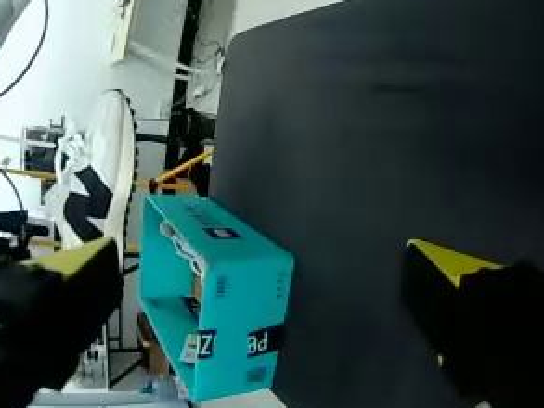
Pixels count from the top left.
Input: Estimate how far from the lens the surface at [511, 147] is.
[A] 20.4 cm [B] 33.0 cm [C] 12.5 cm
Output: [B]
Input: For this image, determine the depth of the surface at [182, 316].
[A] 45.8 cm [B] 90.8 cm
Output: [B]
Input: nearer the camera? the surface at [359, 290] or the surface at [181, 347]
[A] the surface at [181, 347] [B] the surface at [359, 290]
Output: [B]
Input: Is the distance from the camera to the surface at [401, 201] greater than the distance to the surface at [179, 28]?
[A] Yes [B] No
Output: [B]
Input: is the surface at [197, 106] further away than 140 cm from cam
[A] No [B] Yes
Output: [B]
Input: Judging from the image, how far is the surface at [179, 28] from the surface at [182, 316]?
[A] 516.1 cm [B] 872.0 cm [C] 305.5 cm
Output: [C]
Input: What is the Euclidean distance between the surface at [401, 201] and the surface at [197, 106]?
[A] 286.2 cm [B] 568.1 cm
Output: [A]
